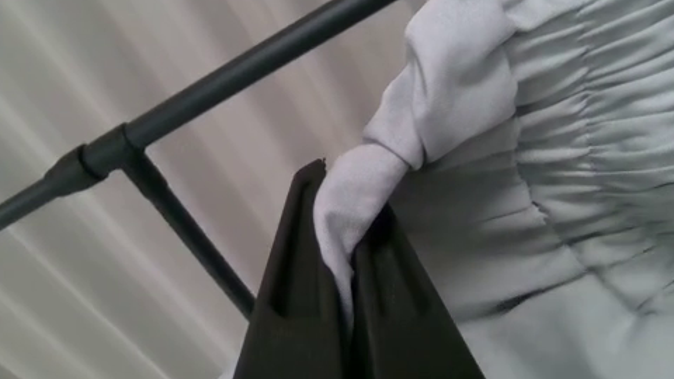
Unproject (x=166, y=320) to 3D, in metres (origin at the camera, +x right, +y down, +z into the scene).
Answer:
(-0.480, 0.369, 1.236)

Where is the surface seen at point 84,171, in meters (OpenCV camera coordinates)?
(-0.209, -0.015, 0.358)

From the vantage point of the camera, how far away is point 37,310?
3.779 ft

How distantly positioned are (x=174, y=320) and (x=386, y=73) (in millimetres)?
872

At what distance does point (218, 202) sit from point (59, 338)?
632 mm

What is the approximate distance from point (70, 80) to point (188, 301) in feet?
2.095

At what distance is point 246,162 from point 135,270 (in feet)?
1.429

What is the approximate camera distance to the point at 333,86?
99.8cm

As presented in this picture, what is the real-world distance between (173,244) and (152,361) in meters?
0.406

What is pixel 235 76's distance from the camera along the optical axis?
355mm

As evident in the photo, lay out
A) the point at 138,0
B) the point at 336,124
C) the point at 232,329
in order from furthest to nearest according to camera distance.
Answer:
the point at 232,329, the point at 336,124, the point at 138,0

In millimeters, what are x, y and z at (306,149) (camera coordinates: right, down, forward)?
(-72, -93, 1055)

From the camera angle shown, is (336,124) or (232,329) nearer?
(336,124)

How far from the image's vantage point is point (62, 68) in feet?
2.930

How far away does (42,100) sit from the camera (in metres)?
0.915

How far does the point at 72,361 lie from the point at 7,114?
0.738 meters

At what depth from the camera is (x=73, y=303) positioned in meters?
1.165

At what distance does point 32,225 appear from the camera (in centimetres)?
104.2

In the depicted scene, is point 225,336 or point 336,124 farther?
point 225,336

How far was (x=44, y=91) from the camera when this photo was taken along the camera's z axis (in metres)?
0.908

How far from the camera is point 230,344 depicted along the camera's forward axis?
1289mm

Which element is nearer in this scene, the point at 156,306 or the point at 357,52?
the point at 357,52

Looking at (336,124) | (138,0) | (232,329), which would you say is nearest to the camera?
(138,0)
